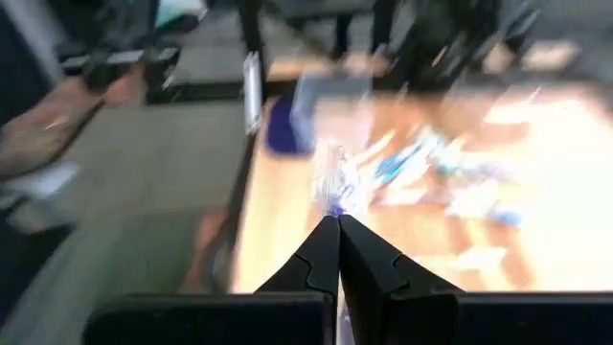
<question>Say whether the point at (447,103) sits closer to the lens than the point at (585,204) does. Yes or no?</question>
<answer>No.</answer>
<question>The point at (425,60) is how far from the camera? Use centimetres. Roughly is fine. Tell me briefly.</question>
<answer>Close to 66 cm.</answer>
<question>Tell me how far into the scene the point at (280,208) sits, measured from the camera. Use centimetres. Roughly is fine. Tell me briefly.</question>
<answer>It's roughly 50 cm from the lens.</answer>
